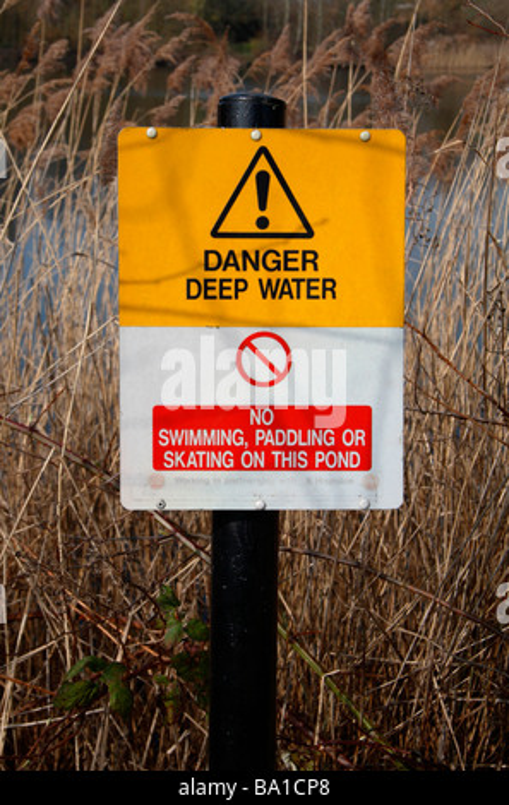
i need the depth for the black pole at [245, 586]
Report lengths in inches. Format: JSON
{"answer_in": 68.2}
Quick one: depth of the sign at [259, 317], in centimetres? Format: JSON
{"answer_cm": 169.5}
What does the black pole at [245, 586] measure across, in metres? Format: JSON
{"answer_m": 0.067}
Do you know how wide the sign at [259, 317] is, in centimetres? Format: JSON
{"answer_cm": 29.8}
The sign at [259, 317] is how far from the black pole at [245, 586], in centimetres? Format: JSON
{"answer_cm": 29.4}
